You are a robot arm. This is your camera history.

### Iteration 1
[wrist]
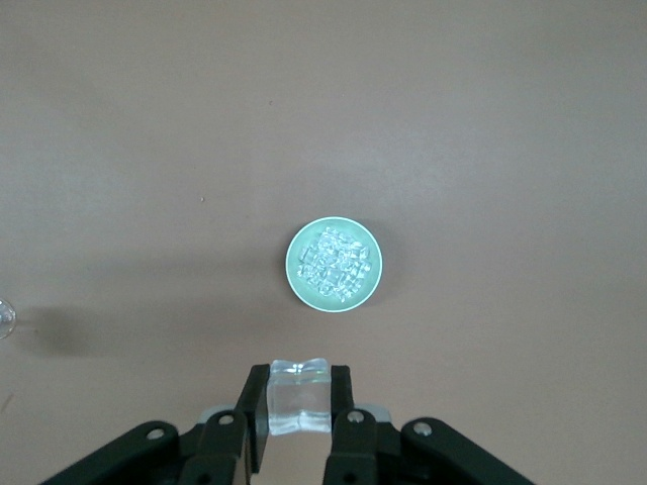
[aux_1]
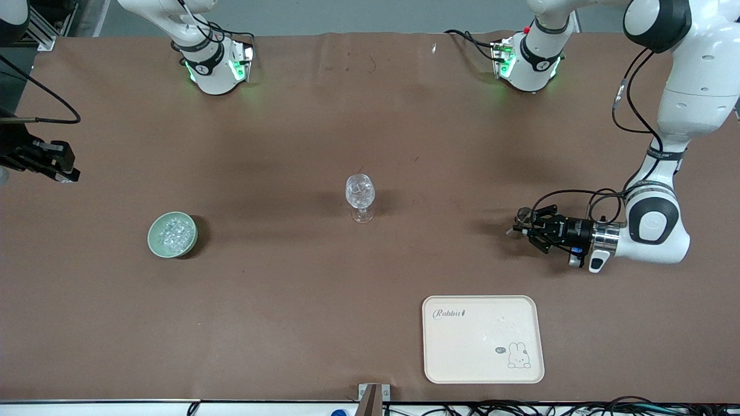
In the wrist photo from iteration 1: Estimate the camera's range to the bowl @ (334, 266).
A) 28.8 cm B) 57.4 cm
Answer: B) 57.4 cm
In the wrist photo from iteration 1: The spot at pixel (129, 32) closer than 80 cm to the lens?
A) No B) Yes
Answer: B) Yes

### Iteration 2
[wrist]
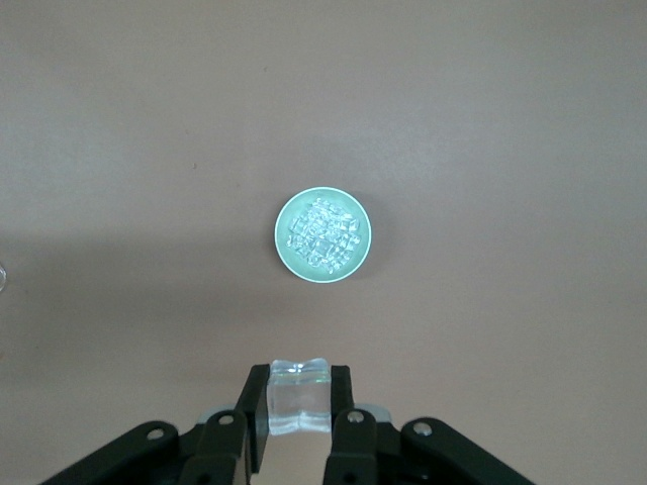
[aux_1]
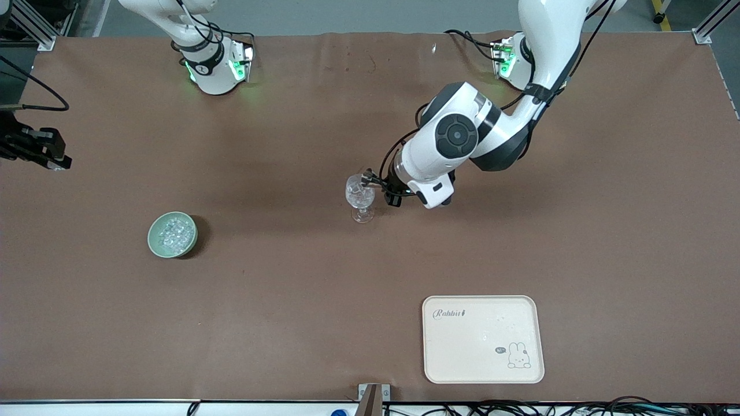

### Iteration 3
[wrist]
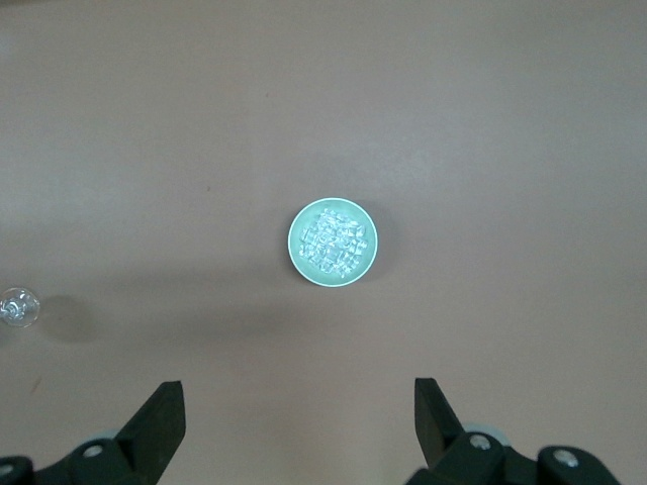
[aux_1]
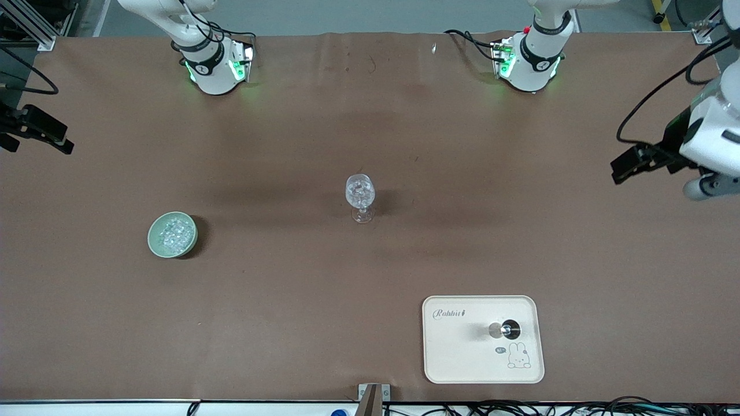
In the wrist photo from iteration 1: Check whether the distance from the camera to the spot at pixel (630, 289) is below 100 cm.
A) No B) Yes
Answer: B) Yes
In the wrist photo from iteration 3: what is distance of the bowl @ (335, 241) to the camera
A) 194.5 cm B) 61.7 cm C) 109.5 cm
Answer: B) 61.7 cm
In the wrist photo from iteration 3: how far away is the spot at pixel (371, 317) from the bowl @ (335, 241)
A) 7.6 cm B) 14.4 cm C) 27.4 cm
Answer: B) 14.4 cm
